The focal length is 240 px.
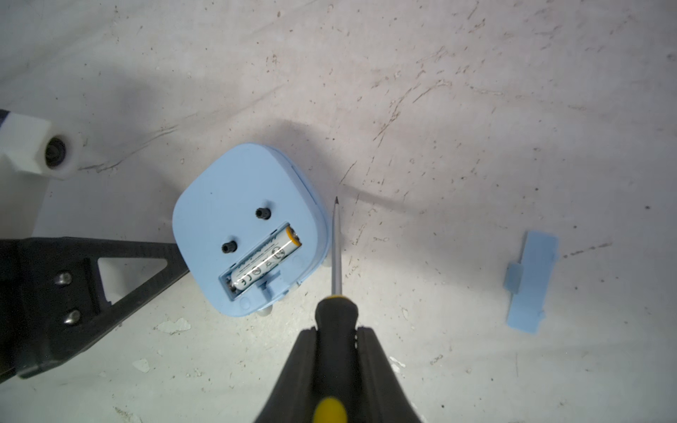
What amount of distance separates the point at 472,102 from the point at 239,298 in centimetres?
19.0

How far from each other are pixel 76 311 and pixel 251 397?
0.415 feet

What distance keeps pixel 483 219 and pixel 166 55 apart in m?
0.28

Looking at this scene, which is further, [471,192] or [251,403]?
[251,403]

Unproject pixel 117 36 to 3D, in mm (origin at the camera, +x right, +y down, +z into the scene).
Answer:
(-204, -149, 223)

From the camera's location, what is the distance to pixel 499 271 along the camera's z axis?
151 millimetres

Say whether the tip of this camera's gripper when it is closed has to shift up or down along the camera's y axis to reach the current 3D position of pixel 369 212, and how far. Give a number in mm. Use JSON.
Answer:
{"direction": "up", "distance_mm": 47}

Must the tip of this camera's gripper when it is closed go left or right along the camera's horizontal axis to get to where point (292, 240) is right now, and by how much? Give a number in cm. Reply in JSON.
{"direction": "left", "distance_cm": 2.5}

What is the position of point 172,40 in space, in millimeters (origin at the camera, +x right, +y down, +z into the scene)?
(-143, -136, 209)

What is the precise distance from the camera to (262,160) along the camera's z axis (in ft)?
0.47

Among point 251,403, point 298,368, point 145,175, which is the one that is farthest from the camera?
point 145,175

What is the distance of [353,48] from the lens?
0.572 feet

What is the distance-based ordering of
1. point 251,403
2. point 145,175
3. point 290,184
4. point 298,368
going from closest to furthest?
point 298,368 < point 290,184 < point 251,403 < point 145,175

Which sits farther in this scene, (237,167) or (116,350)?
(116,350)

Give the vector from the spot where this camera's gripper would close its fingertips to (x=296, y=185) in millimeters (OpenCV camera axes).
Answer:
(-23, -62, 47)

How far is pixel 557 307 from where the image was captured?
0.471 ft

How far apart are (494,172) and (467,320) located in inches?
3.57

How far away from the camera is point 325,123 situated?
6.97 inches

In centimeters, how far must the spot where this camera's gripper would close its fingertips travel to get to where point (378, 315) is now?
7.9

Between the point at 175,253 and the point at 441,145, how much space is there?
7.62 inches

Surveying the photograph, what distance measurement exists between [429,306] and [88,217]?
30.9cm

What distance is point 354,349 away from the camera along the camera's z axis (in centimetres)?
8.3

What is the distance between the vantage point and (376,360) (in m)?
0.07

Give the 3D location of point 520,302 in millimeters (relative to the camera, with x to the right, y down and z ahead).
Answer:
(115, 55, 147)

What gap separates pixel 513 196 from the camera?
0.15 m

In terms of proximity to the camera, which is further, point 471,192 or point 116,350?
point 116,350

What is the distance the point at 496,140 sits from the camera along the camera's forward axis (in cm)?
15.3
